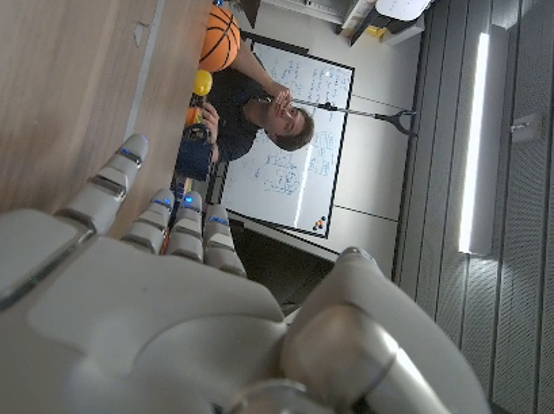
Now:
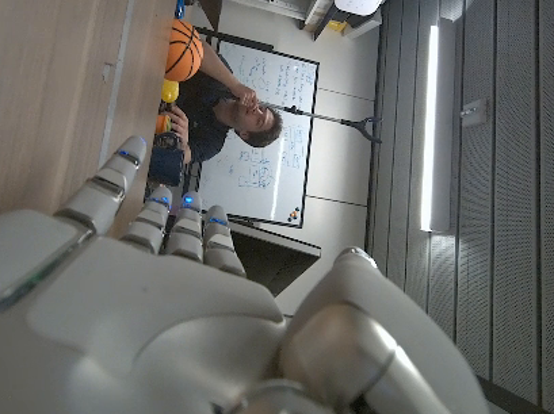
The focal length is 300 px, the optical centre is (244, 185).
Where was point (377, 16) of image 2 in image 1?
[420, 23]
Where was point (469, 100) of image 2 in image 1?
[521, 114]
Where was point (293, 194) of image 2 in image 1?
[320, 202]
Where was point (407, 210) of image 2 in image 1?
[443, 228]
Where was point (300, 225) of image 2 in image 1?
[325, 235]
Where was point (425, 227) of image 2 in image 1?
[464, 249]
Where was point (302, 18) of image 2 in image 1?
[340, 22]
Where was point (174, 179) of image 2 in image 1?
[201, 173]
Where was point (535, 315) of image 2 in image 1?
out of view
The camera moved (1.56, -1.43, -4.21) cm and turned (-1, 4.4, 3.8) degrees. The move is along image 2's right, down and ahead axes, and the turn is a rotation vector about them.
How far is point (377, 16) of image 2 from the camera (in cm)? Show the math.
Same point in image 1: (420, 23)
Lens distortion: small, but non-square pixels can throw off triangulation
Estimated depth ~ 246.1 cm
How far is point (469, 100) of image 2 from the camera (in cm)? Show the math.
Same point in image 1: (521, 114)
Lens distortion: small, but non-square pixels can throw off triangulation
Estimated depth ~ 170.6 cm
